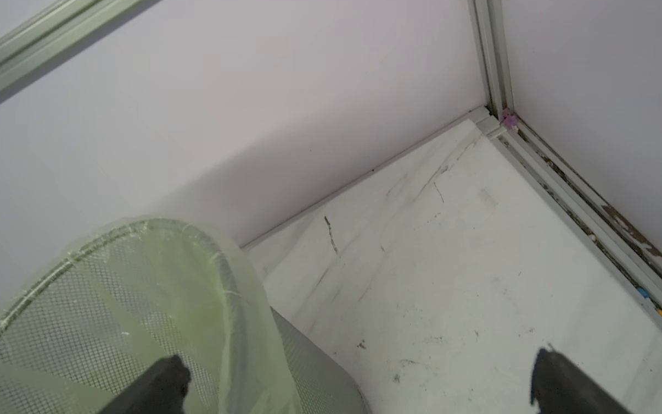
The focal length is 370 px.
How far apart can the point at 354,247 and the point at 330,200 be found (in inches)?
4.14

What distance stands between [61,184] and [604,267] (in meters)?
0.660

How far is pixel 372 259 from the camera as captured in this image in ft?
1.720

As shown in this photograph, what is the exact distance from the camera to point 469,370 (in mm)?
407

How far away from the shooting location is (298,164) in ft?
1.907

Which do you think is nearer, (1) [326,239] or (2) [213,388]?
(2) [213,388]

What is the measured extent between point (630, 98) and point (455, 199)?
0.231 m

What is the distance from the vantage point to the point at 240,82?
462mm

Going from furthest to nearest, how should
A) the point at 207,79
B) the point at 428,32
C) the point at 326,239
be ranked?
the point at 326,239 > the point at 428,32 > the point at 207,79

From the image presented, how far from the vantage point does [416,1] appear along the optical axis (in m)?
0.449

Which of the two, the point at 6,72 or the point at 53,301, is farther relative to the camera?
the point at 6,72

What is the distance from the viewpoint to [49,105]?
0.423 m

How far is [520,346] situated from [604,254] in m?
0.147

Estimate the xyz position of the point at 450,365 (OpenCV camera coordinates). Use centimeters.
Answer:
(13.3, 15.9, 41.7)

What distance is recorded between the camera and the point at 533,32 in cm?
41.9

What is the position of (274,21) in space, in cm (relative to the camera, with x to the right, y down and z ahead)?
(-6.6, -20.5, 42.0)

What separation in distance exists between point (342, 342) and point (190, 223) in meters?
0.281

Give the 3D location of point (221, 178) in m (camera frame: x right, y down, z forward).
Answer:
(-0.162, -0.042, 0.563)

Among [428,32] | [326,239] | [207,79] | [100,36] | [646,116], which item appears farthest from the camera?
[326,239]

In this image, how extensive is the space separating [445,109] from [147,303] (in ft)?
1.580

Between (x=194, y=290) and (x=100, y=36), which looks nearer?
(x=194, y=290)

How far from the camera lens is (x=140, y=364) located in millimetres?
394

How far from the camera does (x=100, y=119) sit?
0.449 m
